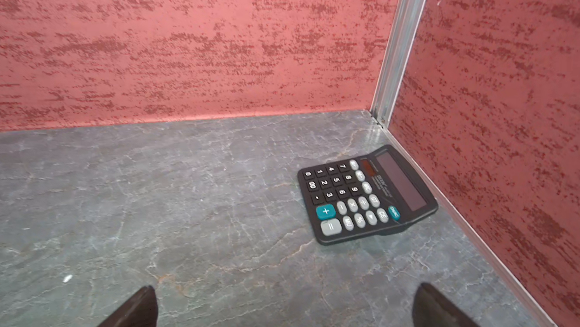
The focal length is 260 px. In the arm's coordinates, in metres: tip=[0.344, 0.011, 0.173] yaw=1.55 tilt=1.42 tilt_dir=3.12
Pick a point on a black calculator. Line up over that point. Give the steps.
Black calculator: at (364, 195)
Going straight down, the gripper lands: below the image
Error right in the image: about 0.110 m
Error up in the image: about 0.191 m
Image right, in the arm's axes = (cos(yaw), sin(yaw)) = (cos(1.55), sin(1.55)) = (0.021, 1.000)
Image up, in the arm's axes = (-sin(yaw), cos(yaw)) = (-1.000, 0.021)
Move = error right * image right + error up * image up = 0.110 * (0.021, 1.000) + 0.191 * (-1.000, 0.021) = (-0.189, 0.114) m
Target = tip + move = (0.344, 0.011) + (-0.189, 0.114) = (0.155, 0.125) m
Length of the move = sqrt((-0.189)^2 + 0.114^2) = 0.221 m
Lined up before moving (within 0.02 m)? 0.221 >= 0.02, so no
